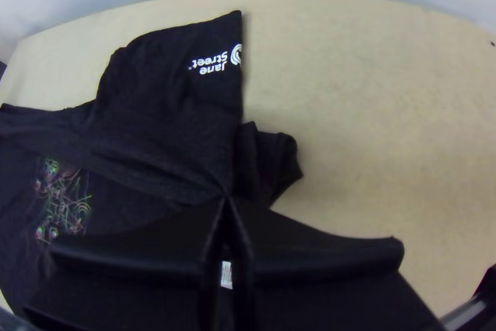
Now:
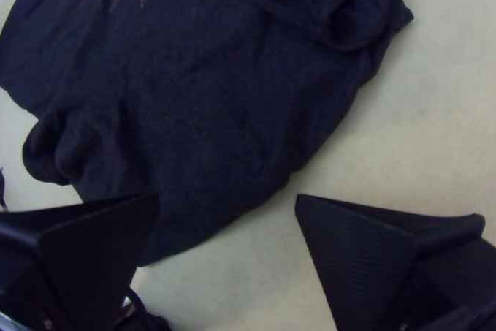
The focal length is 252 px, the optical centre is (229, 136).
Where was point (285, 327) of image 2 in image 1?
out of view
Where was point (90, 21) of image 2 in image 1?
[37, 281]
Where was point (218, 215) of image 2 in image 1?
out of view
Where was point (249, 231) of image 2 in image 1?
out of view
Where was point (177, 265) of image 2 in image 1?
out of view
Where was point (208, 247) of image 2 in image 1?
out of view
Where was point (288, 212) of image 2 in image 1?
out of view
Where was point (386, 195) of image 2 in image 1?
out of view
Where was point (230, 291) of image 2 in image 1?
out of view
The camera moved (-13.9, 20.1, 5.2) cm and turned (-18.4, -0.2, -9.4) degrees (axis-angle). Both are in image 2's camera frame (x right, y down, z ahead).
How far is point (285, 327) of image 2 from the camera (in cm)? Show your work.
In image 1: out of view, so can't triangulate
Depth ≈ 13.8 cm
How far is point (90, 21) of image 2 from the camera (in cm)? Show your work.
In image 1: (37, 281)
Lens distortion: too large to triangulate
Depth ≈ 22.3 cm
